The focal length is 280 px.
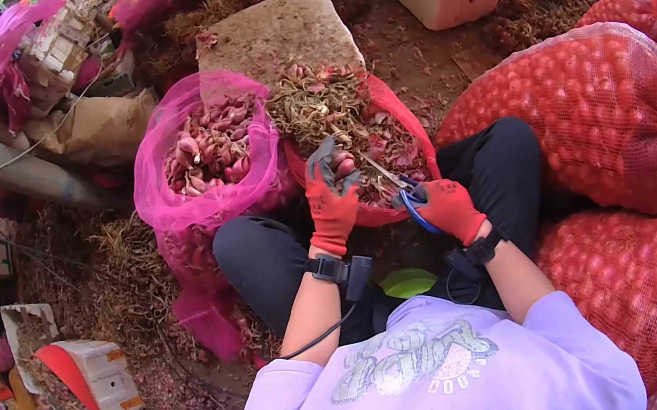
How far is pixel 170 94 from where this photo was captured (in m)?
0.520

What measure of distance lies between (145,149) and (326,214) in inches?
16.85

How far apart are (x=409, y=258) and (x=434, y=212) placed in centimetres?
52.5

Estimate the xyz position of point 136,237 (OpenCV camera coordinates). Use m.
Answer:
(-0.726, 0.139, 0.861)

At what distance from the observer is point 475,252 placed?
1.195 ft

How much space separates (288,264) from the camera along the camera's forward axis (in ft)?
1.350

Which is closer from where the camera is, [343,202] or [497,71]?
[343,202]

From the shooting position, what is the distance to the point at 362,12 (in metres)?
0.963

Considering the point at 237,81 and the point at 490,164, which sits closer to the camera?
the point at 490,164

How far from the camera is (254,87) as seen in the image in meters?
0.583

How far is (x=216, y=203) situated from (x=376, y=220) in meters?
0.312

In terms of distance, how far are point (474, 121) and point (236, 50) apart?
70.7 cm

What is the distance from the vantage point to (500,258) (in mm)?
339

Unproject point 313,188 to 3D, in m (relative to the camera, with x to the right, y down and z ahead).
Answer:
(-0.021, -0.024, 0.406)

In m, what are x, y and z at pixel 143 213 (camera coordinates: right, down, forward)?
(-0.348, 0.022, 0.436)

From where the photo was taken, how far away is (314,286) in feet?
1.277

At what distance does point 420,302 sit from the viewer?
0.426 metres

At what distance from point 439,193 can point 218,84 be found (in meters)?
0.632

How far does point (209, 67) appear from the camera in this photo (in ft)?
2.314

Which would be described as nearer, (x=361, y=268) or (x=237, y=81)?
(x=361, y=268)

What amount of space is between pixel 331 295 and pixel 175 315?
765 millimetres
